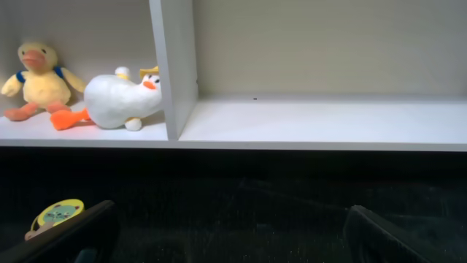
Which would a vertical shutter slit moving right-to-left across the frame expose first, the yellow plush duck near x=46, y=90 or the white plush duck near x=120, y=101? the white plush duck
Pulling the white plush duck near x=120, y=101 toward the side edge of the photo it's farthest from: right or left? right
